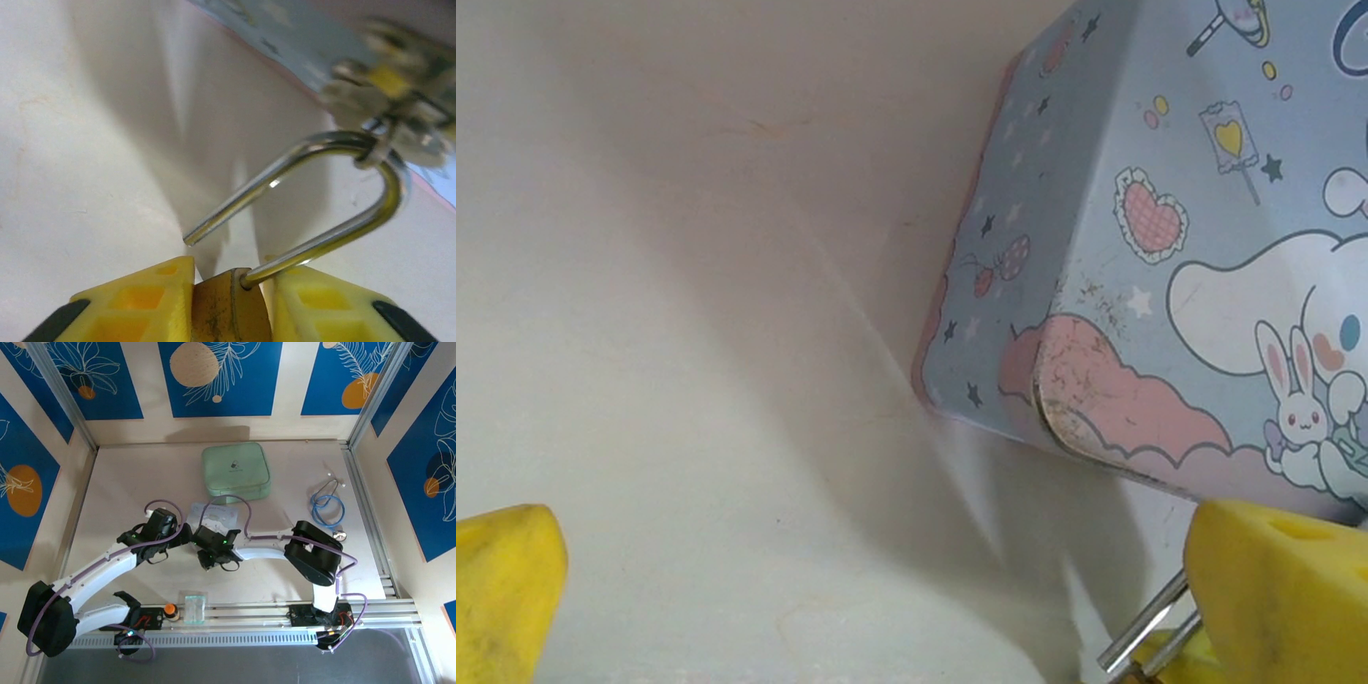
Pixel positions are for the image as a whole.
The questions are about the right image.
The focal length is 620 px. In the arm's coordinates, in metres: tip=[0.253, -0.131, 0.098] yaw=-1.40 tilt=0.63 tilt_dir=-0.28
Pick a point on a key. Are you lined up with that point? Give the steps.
Key: pixel (1130, 645)
Spot straight below the gripper: (781, 462)
Offset right in the image ≈ 0.102 m
Offset up in the image ≈ -0.059 m
Image right, in the arm's axes = (cos(yaw), sin(yaw)) = (cos(-1.40), sin(-1.40)) = (0.170, -0.985)
Image up, in the arm's axes = (-sin(yaw), cos(yaw)) = (0.985, 0.170)
Move = offset right × image right + offset up × image up = 0.102 × (0.170, -0.985) + (-0.059) × (0.985, 0.170) = (-0.041, -0.110) m
Target = tip + move = (0.253, -0.131) + (-0.041, -0.110) = (0.212, -0.241) m
Length of the move = √((-0.041)² + (-0.110)²) = 0.117 m
Lined up (within 0.02 m)? 0.117 ≥ 0.02, so no
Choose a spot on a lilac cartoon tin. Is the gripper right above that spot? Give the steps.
Lilac cartoon tin: pixel (1181, 244)
Spot straight below the gripper: (781, 462)
Offset right in the image ≈ 0.067 m
Offset up in the image ≈ 0.048 m
Image right, in the arm's axes = (cos(yaw), sin(yaw)) = (cos(-1.40), sin(-1.40)) = (0.170, -0.985)
Image up, in the arm's axes = (-sin(yaw), cos(yaw)) = (0.985, 0.170)
Move = offset right × image right + offset up × image up = 0.067 × (0.170, -0.985) + 0.048 × (0.985, 0.170) = (0.059, -0.058) m
Target = tip + move = (0.253, -0.131) + (0.059, -0.058) = (0.312, -0.189) m
Length of the move = √(0.059² + (-0.058)²) = 0.083 m
Lined up (within 0.02 m)? 0.083 ≥ 0.02, so no
